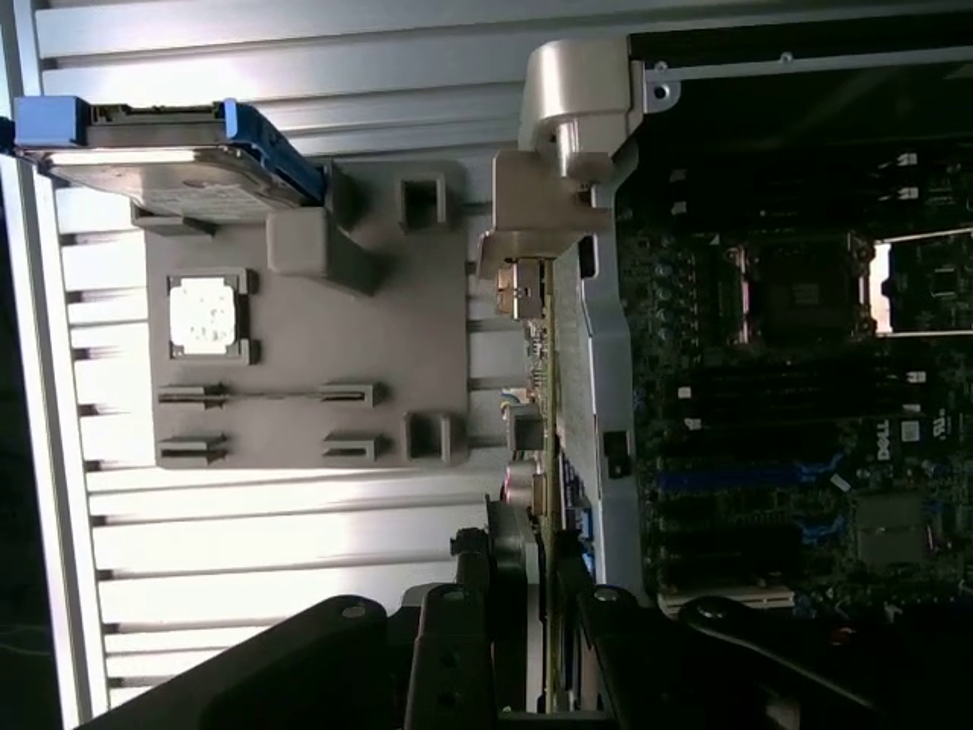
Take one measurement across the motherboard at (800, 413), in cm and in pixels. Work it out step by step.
True size ~ 30.4 cm
Edges: (793, 150), (806, 615)
Size in pixels = sqrt((806 - 793)**2 + (615 - 150)**2) = 465 px
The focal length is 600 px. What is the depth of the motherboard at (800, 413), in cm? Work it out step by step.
Depth = focal length * true size / size in pixels = 600 * 30.4 / 465 = 39.2 cm
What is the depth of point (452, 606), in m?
0.104
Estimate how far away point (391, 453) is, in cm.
40.8
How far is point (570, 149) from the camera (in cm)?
24.4
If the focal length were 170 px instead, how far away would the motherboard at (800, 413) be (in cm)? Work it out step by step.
Depth = focal length * true size / size in pixels = 170 * 30.4 / 465 = 11.1 cm
